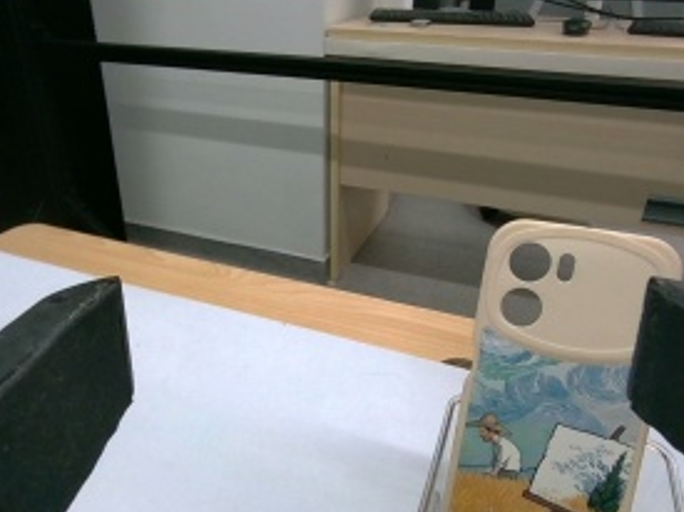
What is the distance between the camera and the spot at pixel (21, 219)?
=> 1.551 m.
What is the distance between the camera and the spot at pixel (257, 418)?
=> 0.352 m.
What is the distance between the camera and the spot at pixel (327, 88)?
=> 1.439 m.
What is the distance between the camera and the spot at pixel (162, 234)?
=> 1.882 m.
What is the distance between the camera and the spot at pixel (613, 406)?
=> 0.238 m.
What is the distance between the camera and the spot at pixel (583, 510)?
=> 0.243 m.
